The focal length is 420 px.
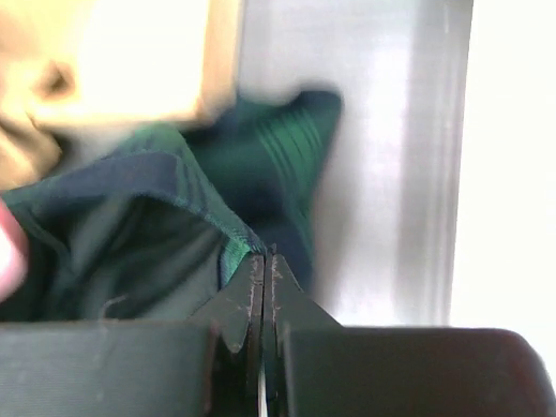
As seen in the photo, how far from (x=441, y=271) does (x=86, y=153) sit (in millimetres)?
310

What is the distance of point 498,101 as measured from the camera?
0.175 metres

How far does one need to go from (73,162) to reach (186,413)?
38.9cm

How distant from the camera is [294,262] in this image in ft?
0.875

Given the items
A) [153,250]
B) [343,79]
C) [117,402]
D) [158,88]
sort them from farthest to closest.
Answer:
[158,88] → [343,79] → [153,250] → [117,402]

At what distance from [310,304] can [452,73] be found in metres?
0.232

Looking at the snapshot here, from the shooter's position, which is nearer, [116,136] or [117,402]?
[117,402]

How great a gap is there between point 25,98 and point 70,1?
0.099m

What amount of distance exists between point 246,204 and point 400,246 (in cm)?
10.4

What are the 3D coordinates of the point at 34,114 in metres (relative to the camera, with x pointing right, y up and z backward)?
(-0.194, 0.075, -0.331)

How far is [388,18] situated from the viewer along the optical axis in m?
0.290

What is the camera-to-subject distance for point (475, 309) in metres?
0.173

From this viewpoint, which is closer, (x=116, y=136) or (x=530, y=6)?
(x=530, y=6)

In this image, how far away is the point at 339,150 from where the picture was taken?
0.965 ft

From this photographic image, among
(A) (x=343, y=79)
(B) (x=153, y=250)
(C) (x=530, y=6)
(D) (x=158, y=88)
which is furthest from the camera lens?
(D) (x=158, y=88)

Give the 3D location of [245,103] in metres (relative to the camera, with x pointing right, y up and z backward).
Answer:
(-0.023, 0.077, -0.308)

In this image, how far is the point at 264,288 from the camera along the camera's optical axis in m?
0.108

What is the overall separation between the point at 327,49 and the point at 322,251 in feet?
0.474

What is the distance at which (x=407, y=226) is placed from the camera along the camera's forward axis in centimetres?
27.4

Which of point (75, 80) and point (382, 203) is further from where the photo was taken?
point (75, 80)

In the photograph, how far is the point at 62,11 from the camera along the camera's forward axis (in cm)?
36.6

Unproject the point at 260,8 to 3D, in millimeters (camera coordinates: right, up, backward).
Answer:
(-13, 155, -325)

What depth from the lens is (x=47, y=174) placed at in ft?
1.144
